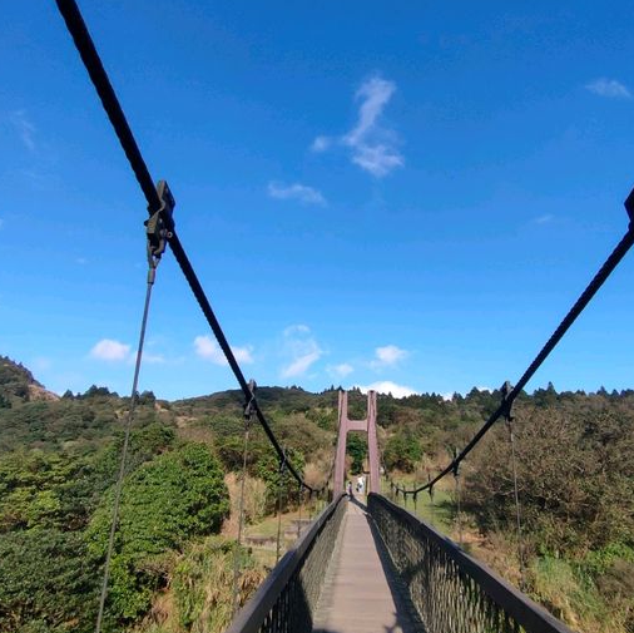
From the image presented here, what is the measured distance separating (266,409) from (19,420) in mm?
17686

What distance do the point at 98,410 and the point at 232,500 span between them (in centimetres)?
3179

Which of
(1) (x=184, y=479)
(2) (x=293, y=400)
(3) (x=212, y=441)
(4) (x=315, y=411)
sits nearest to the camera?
(1) (x=184, y=479)

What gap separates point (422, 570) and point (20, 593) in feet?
22.5

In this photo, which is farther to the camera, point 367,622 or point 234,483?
point 234,483

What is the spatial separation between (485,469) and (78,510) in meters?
10.5

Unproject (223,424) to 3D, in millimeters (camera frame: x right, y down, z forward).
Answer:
(-4383, 5174, 23116)

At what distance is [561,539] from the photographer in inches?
332

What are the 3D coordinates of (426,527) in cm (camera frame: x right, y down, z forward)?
(87, 167, 373)

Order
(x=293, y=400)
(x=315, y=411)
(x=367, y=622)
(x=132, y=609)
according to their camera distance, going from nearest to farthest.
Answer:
(x=367, y=622), (x=132, y=609), (x=315, y=411), (x=293, y=400)

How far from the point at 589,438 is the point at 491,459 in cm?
210

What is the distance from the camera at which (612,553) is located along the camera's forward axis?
25.5ft

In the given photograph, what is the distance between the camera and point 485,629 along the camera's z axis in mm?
2043

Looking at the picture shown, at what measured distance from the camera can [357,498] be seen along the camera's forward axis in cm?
1972

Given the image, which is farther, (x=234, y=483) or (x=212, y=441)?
(x=212, y=441)

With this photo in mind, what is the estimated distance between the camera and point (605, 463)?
9203mm

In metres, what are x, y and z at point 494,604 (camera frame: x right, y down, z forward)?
(0.76, 1.23, 1.98)

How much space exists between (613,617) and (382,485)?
16.2m

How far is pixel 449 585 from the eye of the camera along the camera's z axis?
2817 mm

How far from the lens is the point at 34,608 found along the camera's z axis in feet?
24.6

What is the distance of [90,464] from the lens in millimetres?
16310

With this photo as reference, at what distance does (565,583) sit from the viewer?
659 centimetres

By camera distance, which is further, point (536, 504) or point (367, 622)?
point (536, 504)
